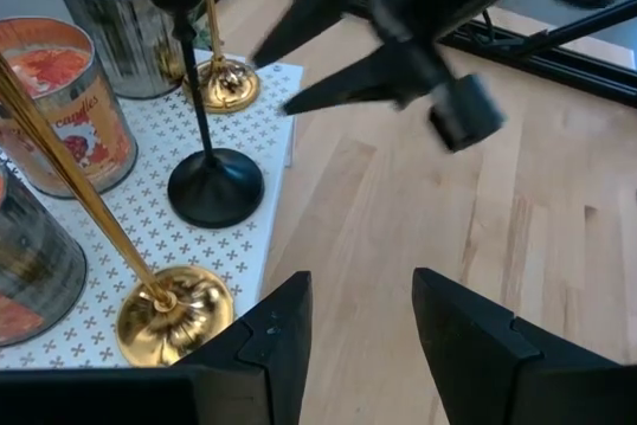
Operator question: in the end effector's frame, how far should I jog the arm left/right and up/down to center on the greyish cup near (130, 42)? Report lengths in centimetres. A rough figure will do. 15 centimetres to the left and 8 centimetres up
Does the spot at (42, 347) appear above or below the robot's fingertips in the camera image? below
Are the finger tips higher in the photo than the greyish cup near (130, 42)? no
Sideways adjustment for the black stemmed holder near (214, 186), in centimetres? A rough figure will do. 8 centimetres to the left
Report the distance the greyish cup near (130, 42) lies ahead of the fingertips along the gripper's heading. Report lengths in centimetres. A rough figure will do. 21 centimetres
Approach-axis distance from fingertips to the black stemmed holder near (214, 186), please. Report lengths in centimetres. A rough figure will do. 15 centimetres
